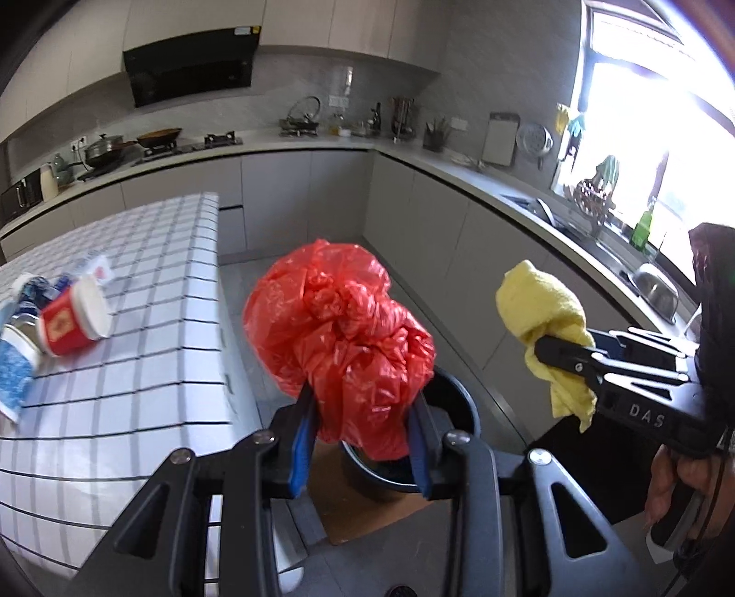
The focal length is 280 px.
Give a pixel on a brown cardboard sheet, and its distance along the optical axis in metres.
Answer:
(359,510), 0.477 metres

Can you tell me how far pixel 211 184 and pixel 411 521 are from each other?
6.265 ft

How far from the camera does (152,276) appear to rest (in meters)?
0.285

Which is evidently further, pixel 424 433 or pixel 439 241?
pixel 439 241

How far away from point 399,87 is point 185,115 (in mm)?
1686

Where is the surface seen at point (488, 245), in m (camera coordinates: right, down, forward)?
(0.536, -0.280, 1.046)

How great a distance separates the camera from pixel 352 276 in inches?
4.71

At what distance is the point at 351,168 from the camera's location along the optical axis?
65.10 inches

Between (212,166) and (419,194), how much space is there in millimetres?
1167

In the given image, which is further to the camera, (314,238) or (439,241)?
(314,238)

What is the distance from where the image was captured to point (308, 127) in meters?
1.604

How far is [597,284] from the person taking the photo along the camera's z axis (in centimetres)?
63.5

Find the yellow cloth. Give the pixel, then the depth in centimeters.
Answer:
(545, 317), 14.1 centimeters

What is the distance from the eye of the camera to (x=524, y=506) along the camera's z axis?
5.2 centimetres

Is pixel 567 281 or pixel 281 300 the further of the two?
pixel 567 281

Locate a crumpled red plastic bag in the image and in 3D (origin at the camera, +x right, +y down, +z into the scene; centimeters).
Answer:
[340, 331], at (-0.7, 0.7, 10.6)

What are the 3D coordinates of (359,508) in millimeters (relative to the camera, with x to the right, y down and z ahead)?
(3, 405, 481)

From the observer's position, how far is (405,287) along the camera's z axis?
1.719m

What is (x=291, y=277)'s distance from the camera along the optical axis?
115 millimetres

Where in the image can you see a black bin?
[453,416]

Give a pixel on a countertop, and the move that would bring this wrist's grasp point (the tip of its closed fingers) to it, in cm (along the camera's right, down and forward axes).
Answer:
[464, 179], offset (46.7, -62.0, 93.6)

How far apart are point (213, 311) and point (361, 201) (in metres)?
1.781

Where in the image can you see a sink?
[599, 251]
